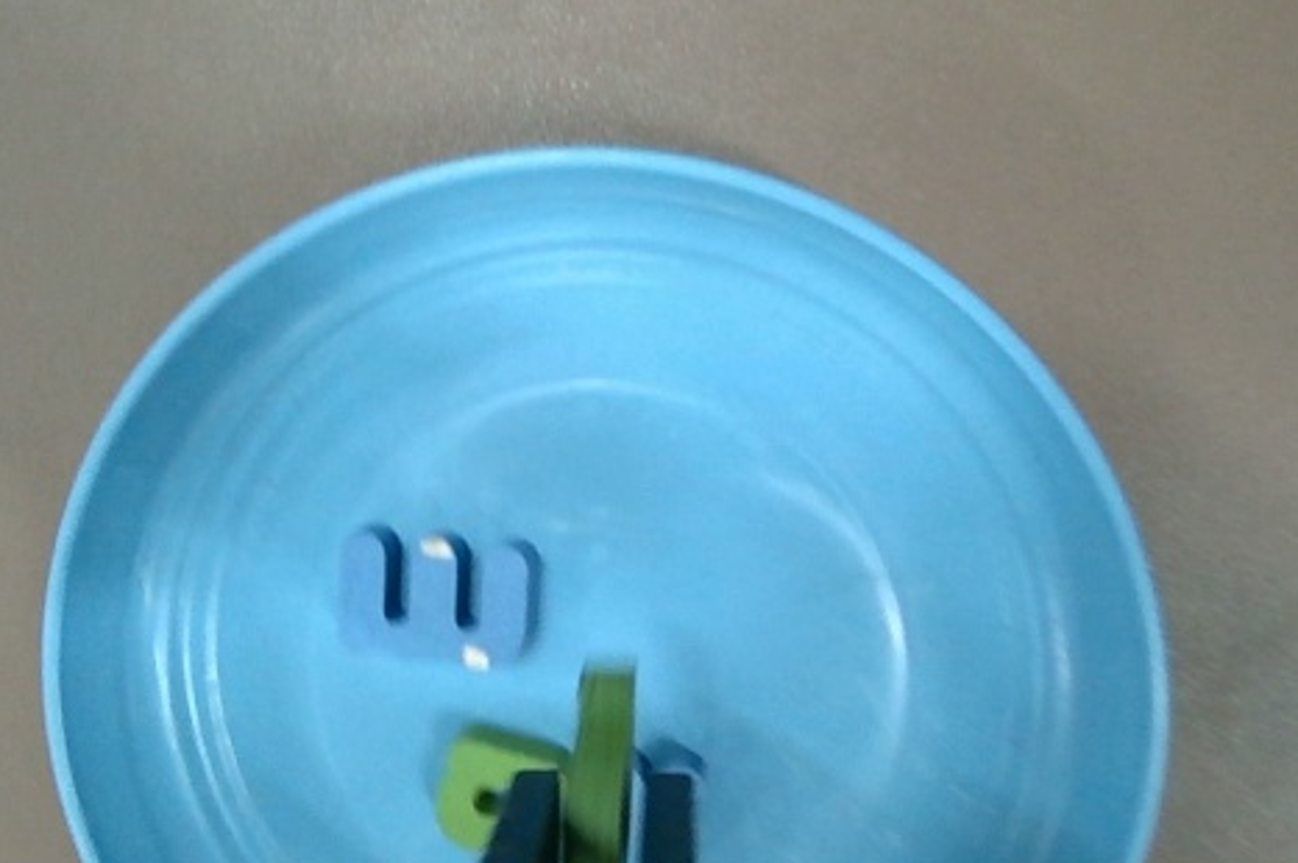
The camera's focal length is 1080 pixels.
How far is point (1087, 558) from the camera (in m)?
0.185
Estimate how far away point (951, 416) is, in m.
0.188
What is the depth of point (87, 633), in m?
0.198
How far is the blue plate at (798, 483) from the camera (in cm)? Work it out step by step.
True span ≈ 18.9 cm
Opposite edges: (61, 534), (1152, 590)
Span in the image = √((1152 − 61)² + (590 − 534)²) = 1092 px
Depth = focal length × true span ÷ span in the image = 1080 × 18.9 ÷ 1092 = 18.7 cm
